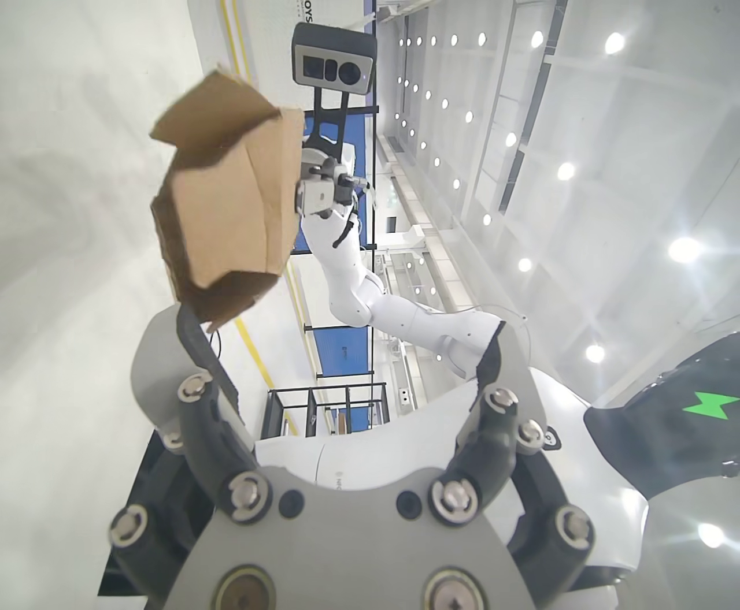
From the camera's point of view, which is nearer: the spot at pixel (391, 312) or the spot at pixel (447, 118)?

spot at pixel (391, 312)

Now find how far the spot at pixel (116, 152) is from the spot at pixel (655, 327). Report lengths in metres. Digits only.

4.91

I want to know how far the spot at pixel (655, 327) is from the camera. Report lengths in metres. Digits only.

3.15

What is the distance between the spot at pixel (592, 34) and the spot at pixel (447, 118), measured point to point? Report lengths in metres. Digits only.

3.27

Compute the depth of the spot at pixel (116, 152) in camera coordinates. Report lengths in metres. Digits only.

0.27

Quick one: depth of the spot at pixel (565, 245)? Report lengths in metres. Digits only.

4.09

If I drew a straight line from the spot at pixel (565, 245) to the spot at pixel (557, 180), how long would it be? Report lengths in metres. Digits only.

0.99

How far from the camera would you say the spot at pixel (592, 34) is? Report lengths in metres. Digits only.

3.09

